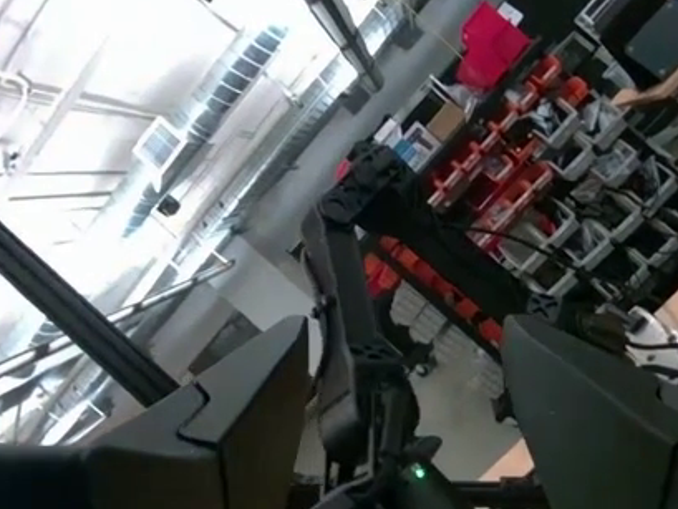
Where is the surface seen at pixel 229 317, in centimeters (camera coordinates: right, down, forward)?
(-107.0, 61.7, 527.8)

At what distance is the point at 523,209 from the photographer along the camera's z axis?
7.090ft

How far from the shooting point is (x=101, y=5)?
9.754 ft

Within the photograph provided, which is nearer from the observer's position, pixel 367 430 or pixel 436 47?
pixel 367 430

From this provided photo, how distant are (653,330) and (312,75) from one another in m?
4.664

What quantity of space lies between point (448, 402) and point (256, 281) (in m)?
2.383

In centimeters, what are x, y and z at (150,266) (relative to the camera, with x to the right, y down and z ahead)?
(-170.2, 10.5, 485.4)

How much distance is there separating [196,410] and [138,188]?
4.421 meters

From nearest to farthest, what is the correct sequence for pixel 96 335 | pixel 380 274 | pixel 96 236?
pixel 96 335
pixel 380 274
pixel 96 236

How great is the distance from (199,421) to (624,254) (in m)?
2.255

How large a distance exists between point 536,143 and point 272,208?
3486 mm

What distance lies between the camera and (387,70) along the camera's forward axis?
492.3 centimetres

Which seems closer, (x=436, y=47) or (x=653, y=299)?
(x=653, y=299)

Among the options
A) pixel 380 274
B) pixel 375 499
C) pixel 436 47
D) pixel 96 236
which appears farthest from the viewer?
pixel 436 47

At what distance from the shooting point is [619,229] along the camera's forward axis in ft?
6.547

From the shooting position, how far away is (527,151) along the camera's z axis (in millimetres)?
2129

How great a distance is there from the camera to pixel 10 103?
2996 mm

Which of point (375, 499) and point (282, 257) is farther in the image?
point (282, 257)

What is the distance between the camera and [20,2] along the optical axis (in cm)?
260.1

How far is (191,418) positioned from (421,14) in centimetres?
531.3

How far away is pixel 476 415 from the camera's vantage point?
317.7 cm

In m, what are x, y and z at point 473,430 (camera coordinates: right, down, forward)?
(0.767, 1.003, 3.045)

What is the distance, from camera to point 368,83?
5.018 m
